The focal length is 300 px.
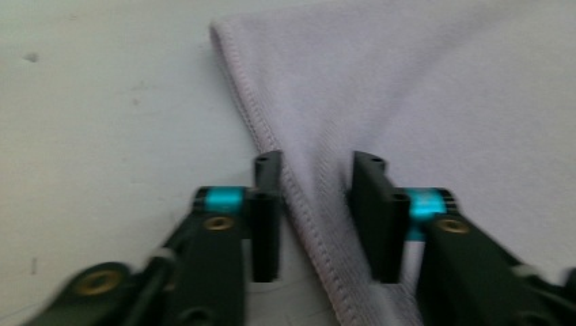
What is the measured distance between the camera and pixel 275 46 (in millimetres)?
144

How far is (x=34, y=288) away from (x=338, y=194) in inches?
3.84

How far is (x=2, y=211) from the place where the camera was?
100 mm

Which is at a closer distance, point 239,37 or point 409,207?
point 409,207

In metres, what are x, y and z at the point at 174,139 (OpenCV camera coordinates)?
(-0.047, -0.010, 0.122)

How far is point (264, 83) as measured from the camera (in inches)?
4.94

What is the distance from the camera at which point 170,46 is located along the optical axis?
0.151m

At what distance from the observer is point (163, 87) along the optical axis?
136 millimetres

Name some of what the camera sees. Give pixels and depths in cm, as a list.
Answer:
- stitched hem (299, 204): 9.0 cm

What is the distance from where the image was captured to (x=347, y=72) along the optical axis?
0.141 meters

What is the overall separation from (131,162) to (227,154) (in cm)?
3.7

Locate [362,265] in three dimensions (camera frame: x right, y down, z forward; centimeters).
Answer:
(2.1, 2.9, 8.5)

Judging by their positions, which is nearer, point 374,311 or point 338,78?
point 374,311

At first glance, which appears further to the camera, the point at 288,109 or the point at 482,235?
the point at 288,109

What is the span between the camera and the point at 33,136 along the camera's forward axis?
0.381ft

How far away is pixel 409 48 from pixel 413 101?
0.125 ft

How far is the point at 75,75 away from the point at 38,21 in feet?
0.160

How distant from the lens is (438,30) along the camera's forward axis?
17.4 cm
